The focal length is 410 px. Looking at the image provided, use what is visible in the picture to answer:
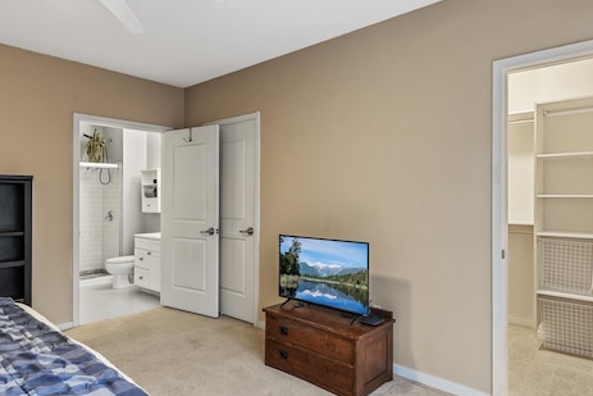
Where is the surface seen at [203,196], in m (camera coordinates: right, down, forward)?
(-0.98, -0.02, 4.47)

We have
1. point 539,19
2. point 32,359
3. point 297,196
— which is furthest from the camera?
point 297,196

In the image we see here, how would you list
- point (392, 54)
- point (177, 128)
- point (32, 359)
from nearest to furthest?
point (32, 359) → point (392, 54) → point (177, 128)

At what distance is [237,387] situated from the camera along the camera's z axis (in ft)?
9.22

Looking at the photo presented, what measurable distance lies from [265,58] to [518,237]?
298cm

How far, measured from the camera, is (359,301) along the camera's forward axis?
2742 mm

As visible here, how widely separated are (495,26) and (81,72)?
12.4 feet

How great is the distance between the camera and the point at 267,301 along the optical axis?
3.97m

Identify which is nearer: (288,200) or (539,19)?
(539,19)

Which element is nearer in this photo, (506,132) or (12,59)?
(506,132)

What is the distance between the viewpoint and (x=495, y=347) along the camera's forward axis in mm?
2396

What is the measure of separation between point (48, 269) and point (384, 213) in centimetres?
315

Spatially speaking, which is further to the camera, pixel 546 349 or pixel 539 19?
pixel 546 349

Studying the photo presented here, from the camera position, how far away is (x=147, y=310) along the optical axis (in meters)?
4.74

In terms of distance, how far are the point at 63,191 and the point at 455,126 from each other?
3622 mm

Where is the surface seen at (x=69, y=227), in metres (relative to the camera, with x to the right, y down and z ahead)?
(-2.15, 0.28, 4.15)

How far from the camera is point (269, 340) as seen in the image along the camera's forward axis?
312 centimetres

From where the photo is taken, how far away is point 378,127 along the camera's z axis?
301 centimetres

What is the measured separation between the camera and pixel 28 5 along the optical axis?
2.95 meters

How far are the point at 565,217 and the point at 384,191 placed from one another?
1.76 metres

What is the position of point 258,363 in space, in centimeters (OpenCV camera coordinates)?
(-28, 126, 320)

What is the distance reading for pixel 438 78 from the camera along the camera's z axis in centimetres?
265

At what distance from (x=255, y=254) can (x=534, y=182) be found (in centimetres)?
269
